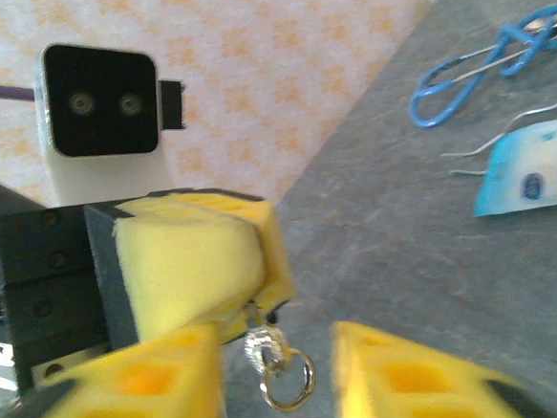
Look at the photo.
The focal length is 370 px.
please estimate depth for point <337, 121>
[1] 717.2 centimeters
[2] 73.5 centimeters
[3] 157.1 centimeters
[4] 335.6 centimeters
[2] 73.5 centimeters
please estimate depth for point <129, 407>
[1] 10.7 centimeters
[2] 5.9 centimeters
[2] 5.9 centimeters
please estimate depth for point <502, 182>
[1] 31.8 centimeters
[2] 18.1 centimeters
[1] 31.8 centimeters
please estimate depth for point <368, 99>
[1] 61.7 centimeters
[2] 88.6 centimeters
[1] 61.7 centimeters
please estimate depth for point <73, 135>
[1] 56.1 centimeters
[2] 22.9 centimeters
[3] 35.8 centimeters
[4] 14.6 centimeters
[4] 14.6 centimeters
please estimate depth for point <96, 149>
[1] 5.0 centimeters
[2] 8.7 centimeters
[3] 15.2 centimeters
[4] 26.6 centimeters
[3] 15.2 centimeters
